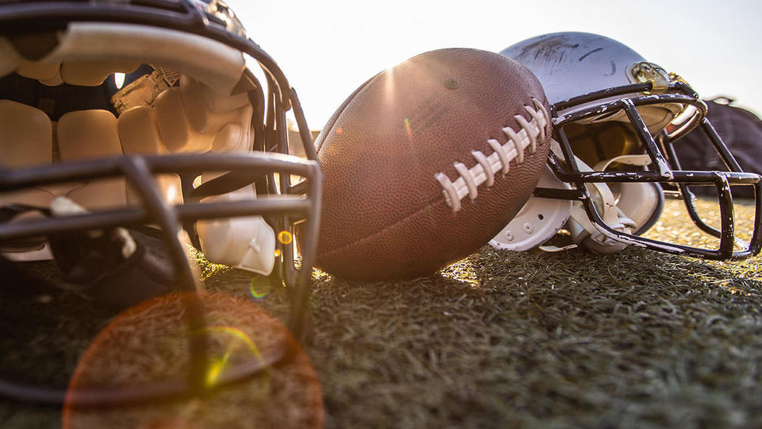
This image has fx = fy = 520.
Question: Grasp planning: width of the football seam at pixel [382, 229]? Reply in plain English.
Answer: I'd estimate 0.3 centimetres.

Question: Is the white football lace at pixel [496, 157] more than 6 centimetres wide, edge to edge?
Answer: no

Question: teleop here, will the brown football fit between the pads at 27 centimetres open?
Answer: yes

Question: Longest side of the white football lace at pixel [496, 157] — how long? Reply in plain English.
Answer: 10.7 centimetres or so.

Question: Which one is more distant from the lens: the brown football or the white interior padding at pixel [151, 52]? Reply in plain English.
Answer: I'd go with the brown football.

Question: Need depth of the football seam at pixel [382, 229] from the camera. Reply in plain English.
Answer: The camera is 41.5 centimetres from the football seam at pixel [382, 229].

